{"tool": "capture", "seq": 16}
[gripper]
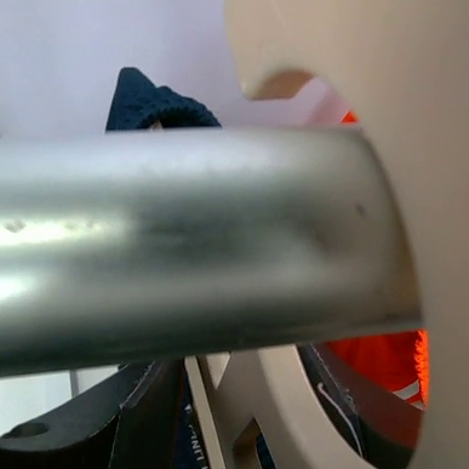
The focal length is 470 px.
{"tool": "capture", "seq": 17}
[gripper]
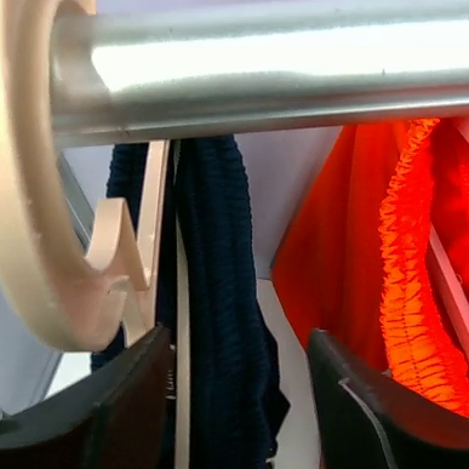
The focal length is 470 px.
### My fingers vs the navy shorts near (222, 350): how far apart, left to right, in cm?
Approximately 0.7cm to the left.

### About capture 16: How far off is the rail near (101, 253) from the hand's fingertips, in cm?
About 12.2cm.

